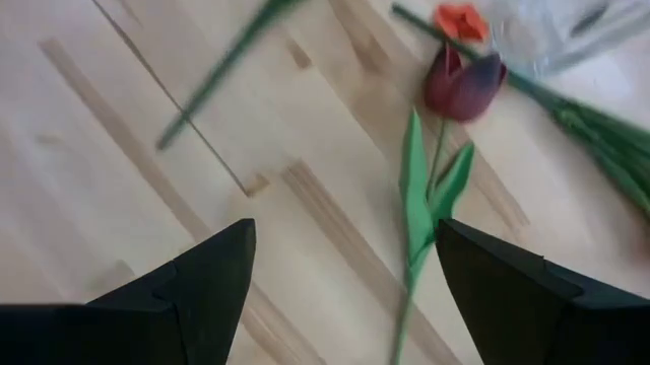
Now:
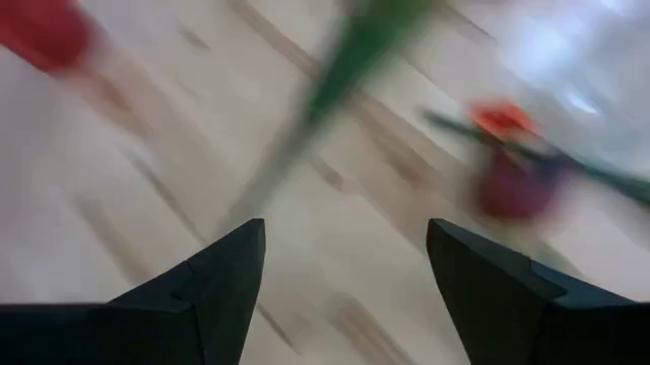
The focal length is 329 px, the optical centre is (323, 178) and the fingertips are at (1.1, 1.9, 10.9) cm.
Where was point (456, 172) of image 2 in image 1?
[409, 65]
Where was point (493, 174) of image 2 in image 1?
[441, 72]
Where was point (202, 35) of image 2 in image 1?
out of view
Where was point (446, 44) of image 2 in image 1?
out of view
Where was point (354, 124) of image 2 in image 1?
[325, 2]
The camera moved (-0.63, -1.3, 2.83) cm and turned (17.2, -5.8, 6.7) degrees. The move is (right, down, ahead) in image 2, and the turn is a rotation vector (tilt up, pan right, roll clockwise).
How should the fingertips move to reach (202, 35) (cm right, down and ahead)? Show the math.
In image 1: out of view, so can't triangulate
Estimated depth ~ 23.2 cm
Right of the camera = (x - centre x) * depth / focal length = (202 - 323) * 23.2 / 329 = -8.5 cm
Down from the camera = (y - centre y) * depth / focal length = (35 - 178) * 23.2 / 329 = -10.1 cm
Offset = (right, down, depth) - fingertips = (-8.5, -10.1, 23.2) - (1.1, 1.9, 10.9) = (-9.6, -12.0, 12.3) cm
Is that point where the fingertips would close? no
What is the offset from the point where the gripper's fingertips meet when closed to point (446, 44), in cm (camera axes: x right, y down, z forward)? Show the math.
In image 1: out of view, so can't triangulate
Estimated depth ~ 22.3 cm
Right of the camera = (x - centre x) * depth / focal length = (446 - 323) * 22.3 / 329 = 8.3 cm
Down from the camera = (y - centre y) * depth / focal length = (44 - 178) * 22.3 / 329 = -9.1 cm
Offset = (right, down, depth) - fingertips = (8.3, -9.1, 22.3) - (1.1, 1.9, 10.9) = (7.2, -11.0, 11.4) cm
Is that point where the fingertips would close? no
